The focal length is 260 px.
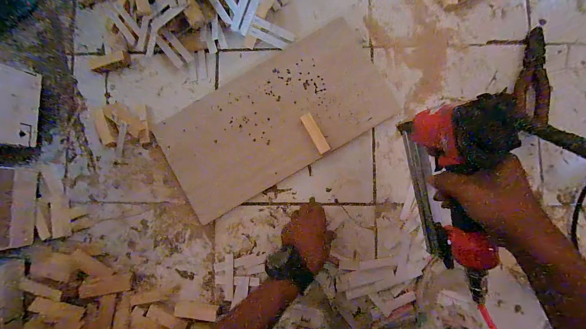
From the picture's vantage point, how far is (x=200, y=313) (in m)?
0.458

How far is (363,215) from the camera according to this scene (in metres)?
0.467

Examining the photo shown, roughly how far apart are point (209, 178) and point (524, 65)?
2.003 ft

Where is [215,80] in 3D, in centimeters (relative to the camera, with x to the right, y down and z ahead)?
(-14.8, -16.2, 49.3)

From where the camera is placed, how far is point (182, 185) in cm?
48.3

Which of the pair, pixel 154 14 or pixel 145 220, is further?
pixel 145 220

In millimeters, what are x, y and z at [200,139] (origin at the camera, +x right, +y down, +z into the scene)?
(-171, -47, 472)

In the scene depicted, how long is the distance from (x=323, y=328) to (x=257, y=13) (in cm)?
54.4

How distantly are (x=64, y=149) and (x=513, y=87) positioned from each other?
0.845m

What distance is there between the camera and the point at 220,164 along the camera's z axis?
0.475m

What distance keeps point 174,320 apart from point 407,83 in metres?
0.604

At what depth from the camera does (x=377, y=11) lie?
491mm

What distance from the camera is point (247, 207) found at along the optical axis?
0.477 meters

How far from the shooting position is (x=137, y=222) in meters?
0.496

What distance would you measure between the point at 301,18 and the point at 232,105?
218 mm

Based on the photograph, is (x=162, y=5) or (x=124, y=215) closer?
(x=162, y=5)

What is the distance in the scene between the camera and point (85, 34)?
0.510m

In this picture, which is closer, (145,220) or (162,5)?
(162,5)

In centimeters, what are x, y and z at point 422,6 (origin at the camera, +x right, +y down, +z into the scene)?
(24.8, -30.3, 49.0)

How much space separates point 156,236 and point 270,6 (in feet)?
1.570

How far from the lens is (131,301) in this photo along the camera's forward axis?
45.7cm
